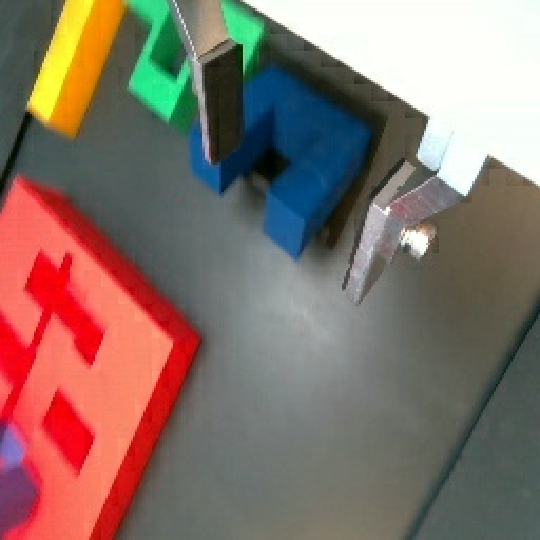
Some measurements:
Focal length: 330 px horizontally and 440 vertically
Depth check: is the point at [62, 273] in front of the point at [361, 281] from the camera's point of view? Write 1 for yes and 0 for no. 0
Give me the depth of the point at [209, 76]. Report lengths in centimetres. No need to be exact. Roughly 12cm.
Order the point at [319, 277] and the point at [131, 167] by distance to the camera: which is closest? The point at [319, 277].
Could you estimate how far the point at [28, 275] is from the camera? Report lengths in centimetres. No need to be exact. Roughly 33cm.
